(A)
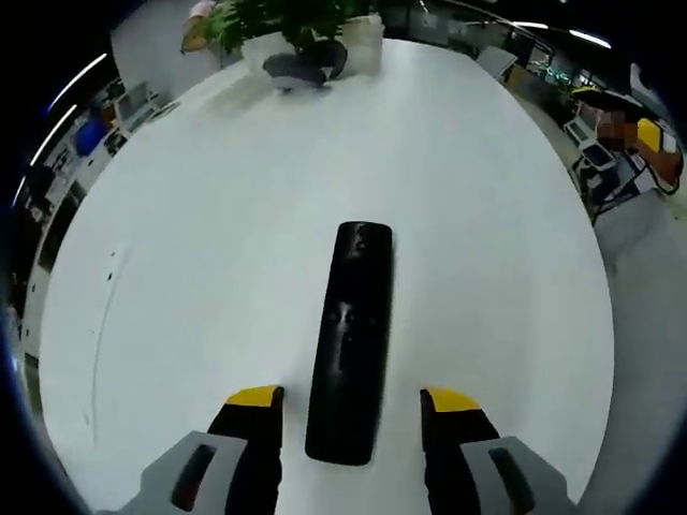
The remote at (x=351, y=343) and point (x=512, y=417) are 13.5 cm apart.
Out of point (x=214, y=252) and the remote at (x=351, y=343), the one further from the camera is point (x=214, y=252).
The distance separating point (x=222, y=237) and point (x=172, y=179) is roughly 16.6 cm.
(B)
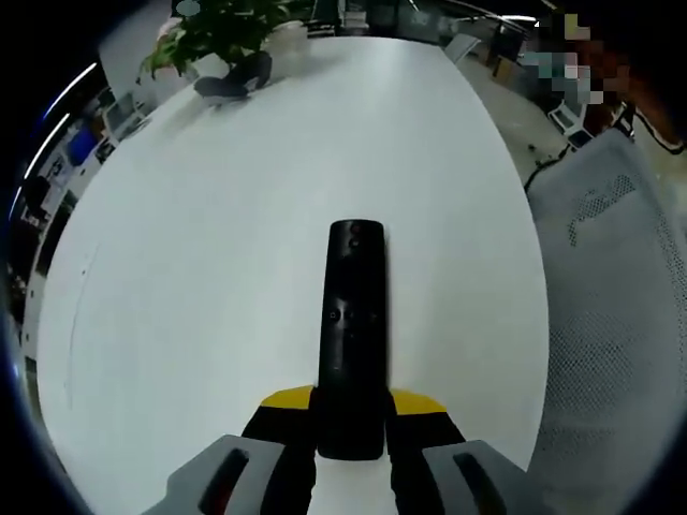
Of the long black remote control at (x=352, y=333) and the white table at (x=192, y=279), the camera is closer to the long black remote control.
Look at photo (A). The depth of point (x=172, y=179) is 21.1 cm.
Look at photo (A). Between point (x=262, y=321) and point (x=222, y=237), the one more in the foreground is point (x=262, y=321).
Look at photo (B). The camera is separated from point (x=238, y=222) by 17.7 cm.
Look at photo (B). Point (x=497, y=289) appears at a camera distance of 15.1 cm.
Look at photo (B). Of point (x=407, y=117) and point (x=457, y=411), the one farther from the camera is point (x=407, y=117).
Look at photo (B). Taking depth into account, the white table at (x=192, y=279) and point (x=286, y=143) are 17.8 cm apart.
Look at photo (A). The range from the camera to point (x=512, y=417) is 11.0 cm.
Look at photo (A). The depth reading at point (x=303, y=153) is 20.9 cm.
